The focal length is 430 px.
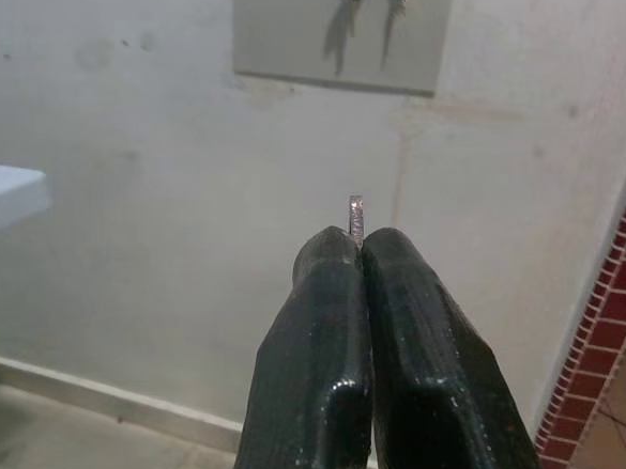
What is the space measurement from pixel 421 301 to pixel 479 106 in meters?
0.60

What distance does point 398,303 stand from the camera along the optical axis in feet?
0.22

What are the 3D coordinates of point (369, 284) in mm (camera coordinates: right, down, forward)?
(10, 9, 77)

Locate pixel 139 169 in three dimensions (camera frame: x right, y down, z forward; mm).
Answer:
(-314, -118, 788)

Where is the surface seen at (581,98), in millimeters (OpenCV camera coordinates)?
(358, -181, 566)

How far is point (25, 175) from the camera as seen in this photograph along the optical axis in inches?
22.68

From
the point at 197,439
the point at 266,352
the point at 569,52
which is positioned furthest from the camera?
the point at 197,439

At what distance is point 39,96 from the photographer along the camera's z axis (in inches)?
31.50

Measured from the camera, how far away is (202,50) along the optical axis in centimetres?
66.3

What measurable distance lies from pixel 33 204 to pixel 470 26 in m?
0.61

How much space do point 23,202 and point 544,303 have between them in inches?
30.29

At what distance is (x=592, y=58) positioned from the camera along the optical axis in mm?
544

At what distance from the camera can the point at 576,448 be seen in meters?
0.77

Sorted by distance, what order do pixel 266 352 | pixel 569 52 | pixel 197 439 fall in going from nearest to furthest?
pixel 266 352
pixel 569 52
pixel 197 439

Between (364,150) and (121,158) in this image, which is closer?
(364,150)

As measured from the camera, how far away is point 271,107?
2.198ft

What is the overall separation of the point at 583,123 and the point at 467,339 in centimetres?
64.3

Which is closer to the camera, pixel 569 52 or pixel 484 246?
pixel 569 52

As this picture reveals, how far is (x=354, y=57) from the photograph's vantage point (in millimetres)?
603

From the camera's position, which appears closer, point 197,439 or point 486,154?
point 486,154

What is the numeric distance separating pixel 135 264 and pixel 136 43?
1.344 ft

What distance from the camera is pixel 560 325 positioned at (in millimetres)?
706

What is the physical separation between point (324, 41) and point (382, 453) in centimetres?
61.9
